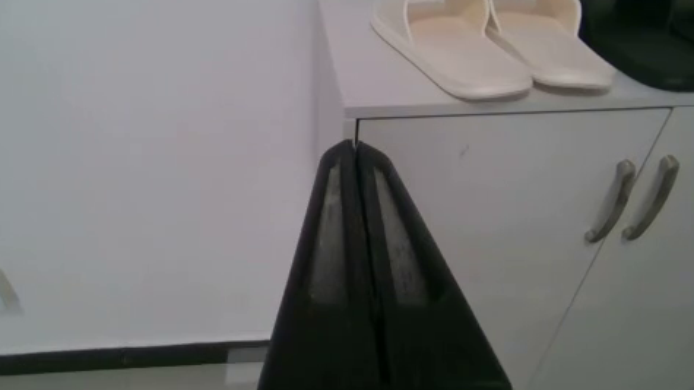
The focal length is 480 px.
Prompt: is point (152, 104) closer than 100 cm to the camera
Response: yes

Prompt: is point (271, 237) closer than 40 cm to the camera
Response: no

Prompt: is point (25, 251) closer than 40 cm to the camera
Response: no

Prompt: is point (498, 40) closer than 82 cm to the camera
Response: yes

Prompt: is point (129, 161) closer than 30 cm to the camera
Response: no

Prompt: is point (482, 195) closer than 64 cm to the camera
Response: yes

